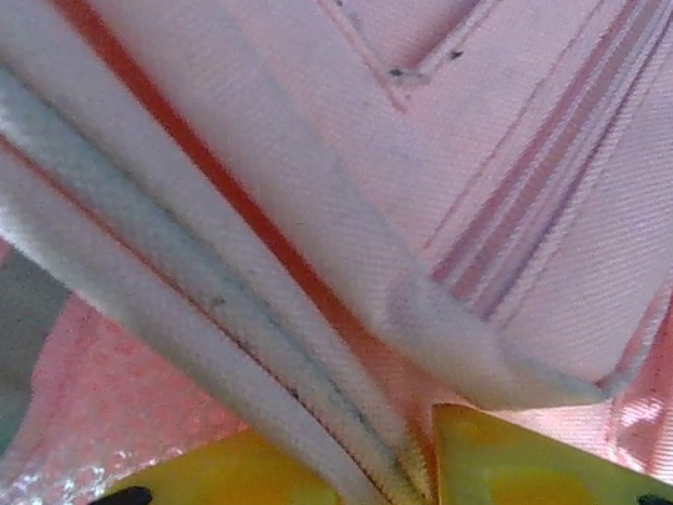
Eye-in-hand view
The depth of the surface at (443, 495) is 2.6 inches.
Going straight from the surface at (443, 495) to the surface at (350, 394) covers 0.8 inches.
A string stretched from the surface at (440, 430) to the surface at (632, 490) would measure 1.0 inches.
